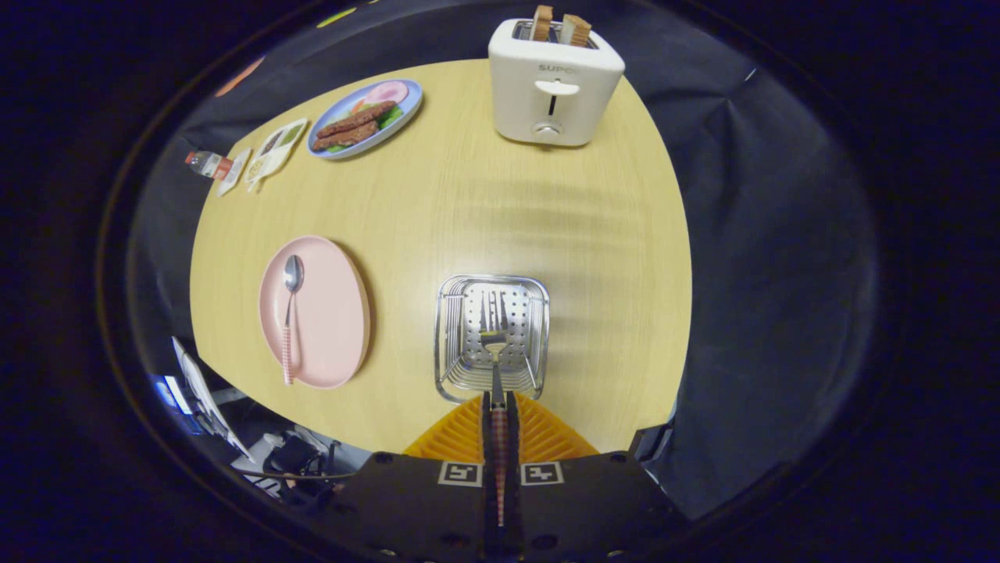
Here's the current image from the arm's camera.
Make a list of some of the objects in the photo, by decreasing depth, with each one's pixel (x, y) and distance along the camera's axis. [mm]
1. pink plate: [330, 320]; 260 mm
2. metal wire basket: [463, 367]; 251 mm
3. brown sausage: [356, 135]; 235 mm

